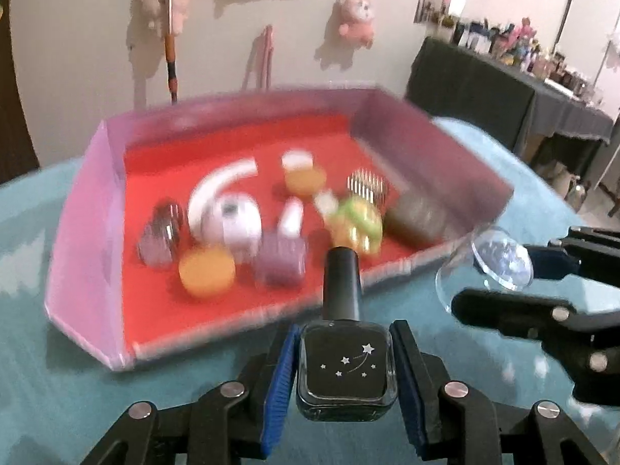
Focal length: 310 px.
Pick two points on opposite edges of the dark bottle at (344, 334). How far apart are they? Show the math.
Real size: about 3.3 cm
Endpoints: (301, 334), (389, 334)
Size in pixels = 389 - 301 = 88 px
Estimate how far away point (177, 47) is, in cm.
85.4
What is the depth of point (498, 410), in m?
0.07
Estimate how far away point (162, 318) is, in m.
0.17
